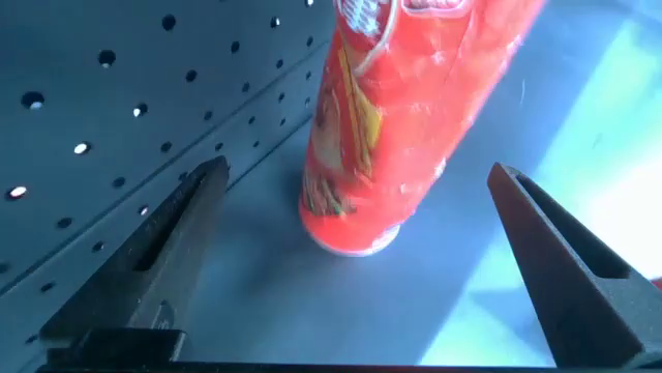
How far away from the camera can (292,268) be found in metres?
0.198

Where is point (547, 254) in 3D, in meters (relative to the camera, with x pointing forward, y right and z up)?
(0.093, 0.060, -0.018)

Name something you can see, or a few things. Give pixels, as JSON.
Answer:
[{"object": "can", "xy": [373, 145]}]

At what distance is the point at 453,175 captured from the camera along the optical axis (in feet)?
0.782

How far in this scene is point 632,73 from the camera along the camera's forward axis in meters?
0.314

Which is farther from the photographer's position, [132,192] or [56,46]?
[132,192]

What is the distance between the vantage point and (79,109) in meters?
0.110

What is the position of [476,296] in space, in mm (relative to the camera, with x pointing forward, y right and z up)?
(199, 86, -63)

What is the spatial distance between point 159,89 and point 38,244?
2.97 inches

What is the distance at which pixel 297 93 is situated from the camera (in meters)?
0.215

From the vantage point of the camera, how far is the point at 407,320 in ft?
0.621

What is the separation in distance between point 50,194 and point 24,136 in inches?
1.05

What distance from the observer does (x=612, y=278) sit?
0.081m

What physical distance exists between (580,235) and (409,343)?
119 mm

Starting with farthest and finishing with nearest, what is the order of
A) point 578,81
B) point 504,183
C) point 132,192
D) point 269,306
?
point 578,81, point 269,306, point 132,192, point 504,183

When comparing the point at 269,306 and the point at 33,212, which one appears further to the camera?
the point at 269,306

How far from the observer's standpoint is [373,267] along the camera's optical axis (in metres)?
0.202

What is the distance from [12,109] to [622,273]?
167mm
